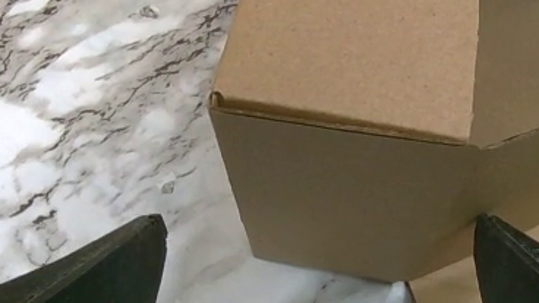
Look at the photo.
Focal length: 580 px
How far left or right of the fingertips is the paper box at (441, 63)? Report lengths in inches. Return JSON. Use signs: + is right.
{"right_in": 1.0}
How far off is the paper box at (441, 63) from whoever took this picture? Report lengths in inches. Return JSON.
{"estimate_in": 4.3}
